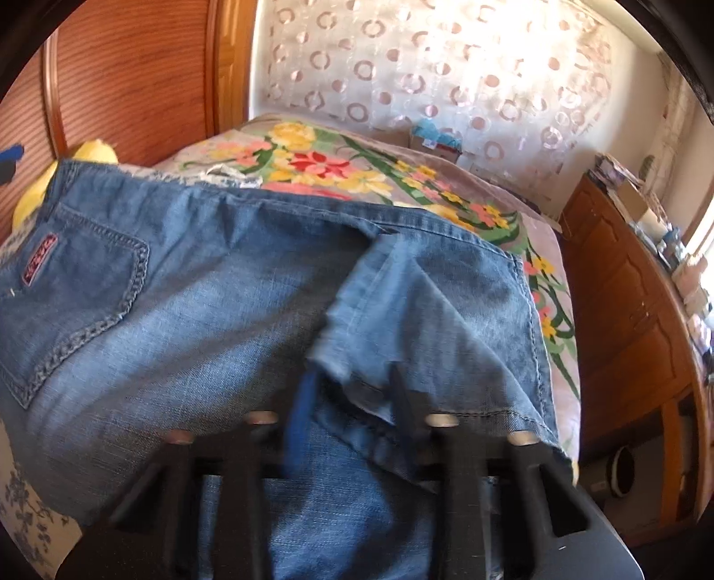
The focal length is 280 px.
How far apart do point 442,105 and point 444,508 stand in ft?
6.178

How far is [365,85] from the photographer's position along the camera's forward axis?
139.4 centimetres

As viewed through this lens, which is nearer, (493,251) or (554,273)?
(493,251)

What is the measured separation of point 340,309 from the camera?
13.1 cm

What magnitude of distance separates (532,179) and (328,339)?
1.923 metres

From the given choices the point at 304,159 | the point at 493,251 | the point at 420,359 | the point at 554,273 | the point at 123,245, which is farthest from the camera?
the point at 304,159

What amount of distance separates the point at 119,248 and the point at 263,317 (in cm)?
14.3

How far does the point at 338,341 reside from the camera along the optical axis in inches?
4.67

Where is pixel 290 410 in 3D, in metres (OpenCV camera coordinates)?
(-0.018, 0.035, 0.077)

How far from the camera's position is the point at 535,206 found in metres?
1.494

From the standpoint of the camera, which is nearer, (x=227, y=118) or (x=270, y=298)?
(x=270, y=298)

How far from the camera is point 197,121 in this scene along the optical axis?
86.1 centimetres

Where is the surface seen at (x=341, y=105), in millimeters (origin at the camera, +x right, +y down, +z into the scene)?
(-57, -1303, 1547)

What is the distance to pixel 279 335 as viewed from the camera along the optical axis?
0.413 feet

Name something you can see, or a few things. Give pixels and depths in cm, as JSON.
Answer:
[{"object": "folded leg hems", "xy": [428, 321], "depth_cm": 14.6}]

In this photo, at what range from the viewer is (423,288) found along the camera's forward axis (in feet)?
0.536

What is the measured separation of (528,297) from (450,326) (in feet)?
0.360

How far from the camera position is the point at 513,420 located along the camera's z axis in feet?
0.363
